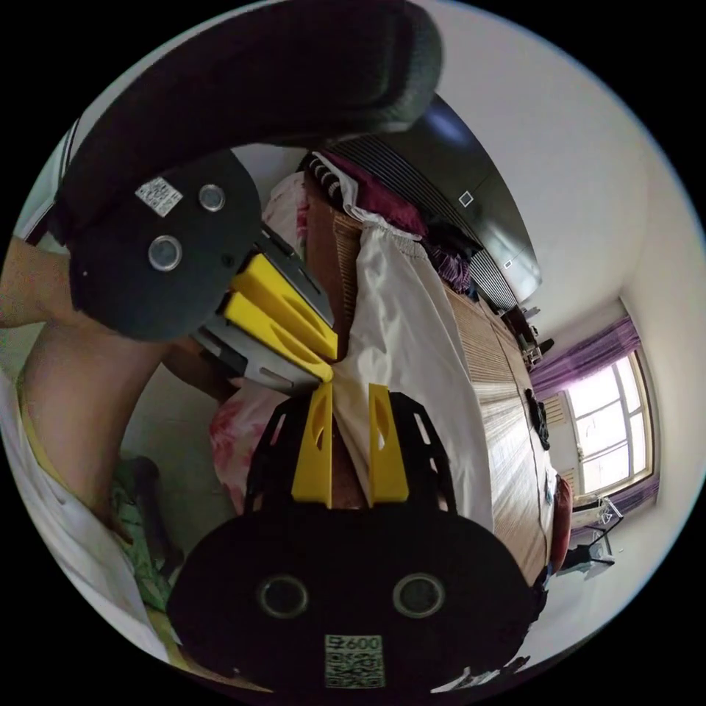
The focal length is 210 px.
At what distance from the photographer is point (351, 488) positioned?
36.2cm

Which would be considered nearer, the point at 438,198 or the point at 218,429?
the point at 218,429

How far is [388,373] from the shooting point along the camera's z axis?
511 mm

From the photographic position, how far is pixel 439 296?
2.685 feet

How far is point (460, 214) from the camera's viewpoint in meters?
1.61

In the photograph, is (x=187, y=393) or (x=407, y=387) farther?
(x=187, y=393)

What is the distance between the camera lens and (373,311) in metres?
0.55

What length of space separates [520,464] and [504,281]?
2802 millimetres

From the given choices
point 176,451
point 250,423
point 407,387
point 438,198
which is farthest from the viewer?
point 438,198

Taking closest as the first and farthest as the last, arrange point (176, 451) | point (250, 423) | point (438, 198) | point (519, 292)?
1. point (250, 423)
2. point (176, 451)
3. point (438, 198)
4. point (519, 292)

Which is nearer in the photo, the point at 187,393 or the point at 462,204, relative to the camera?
the point at 187,393

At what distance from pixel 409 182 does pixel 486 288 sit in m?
2.15

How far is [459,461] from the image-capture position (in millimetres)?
555

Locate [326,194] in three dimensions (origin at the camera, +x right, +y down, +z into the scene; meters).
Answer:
(-0.111, -0.863, 0.859)

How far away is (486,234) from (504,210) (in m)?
0.38

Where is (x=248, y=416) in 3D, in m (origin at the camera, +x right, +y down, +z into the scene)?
(-0.228, 0.120, 0.434)

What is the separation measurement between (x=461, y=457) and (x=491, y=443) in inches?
17.88

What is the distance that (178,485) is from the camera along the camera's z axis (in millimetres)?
861

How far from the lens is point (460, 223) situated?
171.0 cm

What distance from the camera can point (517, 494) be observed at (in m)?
0.87

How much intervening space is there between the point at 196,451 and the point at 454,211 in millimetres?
2913

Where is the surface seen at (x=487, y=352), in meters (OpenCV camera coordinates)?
(1.011, -0.080, 1.320)

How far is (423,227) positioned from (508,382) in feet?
4.49
